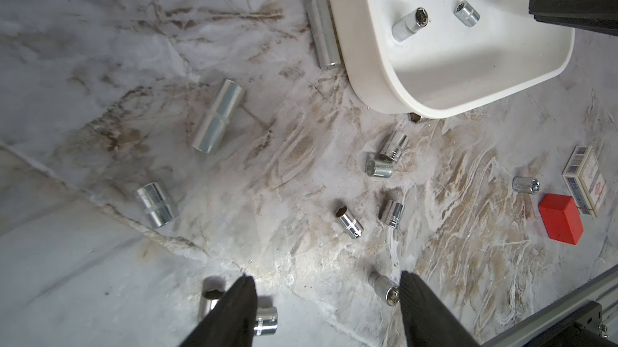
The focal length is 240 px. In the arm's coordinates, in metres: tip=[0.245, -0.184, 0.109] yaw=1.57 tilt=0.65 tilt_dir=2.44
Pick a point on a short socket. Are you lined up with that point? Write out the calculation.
Short socket: pixel (345, 218)
Where the gripper would land, going straight down: (272, 223)
Error right in the image: about 0.056 m
Error up in the image: about 0.000 m
Image right, in the arm's axes = (cos(yaw), sin(yaw)) = (cos(1.57), sin(1.57)) = (0.001, 1.000)
Image up, in the arm's axes = (-sin(yaw), cos(yaw)) = (-1.000, 0.001)
Move = error right * image right + error up * image up = 0.056 * (0.001, 1.000) + 0.000 * (-1.000, 0.001) = (0.000, 0.056) m
New position = tip + move = (0.245, -0.184) + (0.000, 0.056) = (0.245, -0.128) m
Distance to move = sqrt(0.000^2 + 0.056^2) = 0.056 m
Lined up (within 0.02 m)? 0.056 >= 0.02, so no
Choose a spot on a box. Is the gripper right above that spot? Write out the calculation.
Box: pixel (581, 174)
Where the gripper would land, going straight down: (272, 223)
Error right in the image: about 0.441 m
Error up in the image: about 0.020 m
Image right, in the arm's axes = (cos(yaw), sin(yaw)) = (cos(1.57), sin(1.57)) = (0.001, 1.000)
Image up, in the arm's axes = (-sin(yaw), cos(yaw)) = (-1.000, 0.001)
Move = error right * image right + error up * image up = 0.441 * (0.001, 1.000) + 0.020 * (-1.000, 0.001) = (-0.020, 0.441) m
New position = tip + move = (0.245, -0.184) + (-0.020, 0.441) = (0.225, 0.257) m
Distance to move = sqrt((-0.020)^2 + 0.441^2) = 0.441 m
Lined up (within 0.02 m)? 0.441 >= 0.02, so no
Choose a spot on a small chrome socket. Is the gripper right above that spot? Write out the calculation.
Small chrome socket: pixel (467, 14)
Where the gripper would land, going straight down: (272, 223)
Error right in the image: about 0.204 m
Error up in the image: about 0.188 m
Image right, in the arm's axes = (cos(yaw), sin(yaw)) = (cos(1.57), sin(1.57)) = (0.001, 1.000)
Image up, in the arm's axes = (-sin(yaw), cos(yaw)) = (-1.000, 0.001)
Move = error right * image right + error up * image up = 0.204 * (0.001, 1.000) + 0.188 * (-1.000, 0.001) = (-0.188, 0.204) m
New position = tip + move = (0.245, -0.184) + (-0.188, 0.204) = (0.057, 0.020) m
Distance to move = sqrt((-0.188)^2 + 0.204^2) = 0.277 m
Lined up (within 0.02 m)? 0.277 >= 0.02, so no
